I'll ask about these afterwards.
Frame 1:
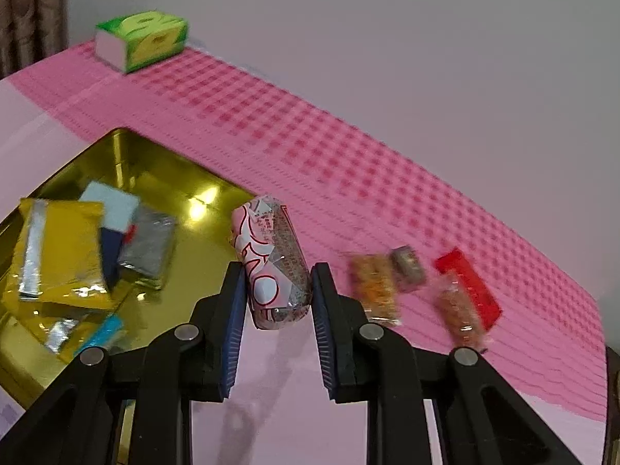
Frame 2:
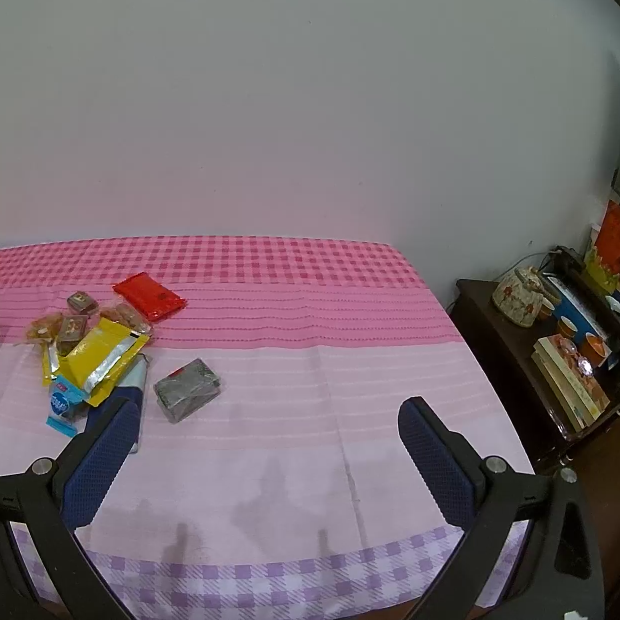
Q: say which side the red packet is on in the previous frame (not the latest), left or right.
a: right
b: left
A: a
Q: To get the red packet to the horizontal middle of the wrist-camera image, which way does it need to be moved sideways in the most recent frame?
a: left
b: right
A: b
